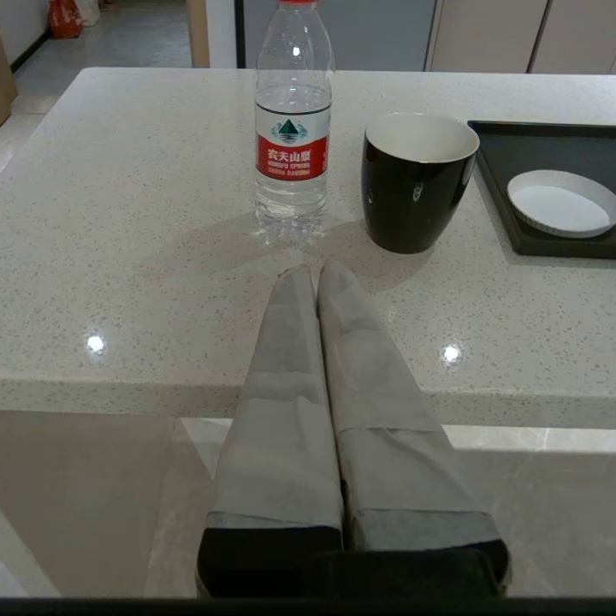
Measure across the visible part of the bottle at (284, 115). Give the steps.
Physical size ≈ 5.8 cm
Edges: (256, 114), (329, 117)
Apparent size = sqrt((329 - 256)^2 + (117 - 114)^2) = 73 px
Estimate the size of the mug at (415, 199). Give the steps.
Physical size ≈ 12.2 cm
Edges: (411, 253), (423, 114)
Apparent size = sqrt((423 - 411)^2 + (253 - 114)^2) = 140 px
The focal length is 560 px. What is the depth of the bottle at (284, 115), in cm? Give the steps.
Depth = focal length * physical size / apparent size = 560 * 5.8 / 73 = 44.5 cm
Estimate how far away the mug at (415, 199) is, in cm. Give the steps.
Depth = focal length * physical size / apparent size = 560 * 12.2 / 140 = 48.8 cm
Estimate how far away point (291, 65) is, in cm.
41.5
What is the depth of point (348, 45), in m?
1.765
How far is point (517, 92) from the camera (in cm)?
75.4
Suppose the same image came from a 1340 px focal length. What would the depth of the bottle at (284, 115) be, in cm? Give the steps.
Depth = focal length * physical size / apparent size = 1340 * 5.8 / 73 = 106.5 cm
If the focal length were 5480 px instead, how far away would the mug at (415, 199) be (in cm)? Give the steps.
Depth = focal length * physical size / apparent size = 5480 * 12.2 / 140 = 477.5 cm
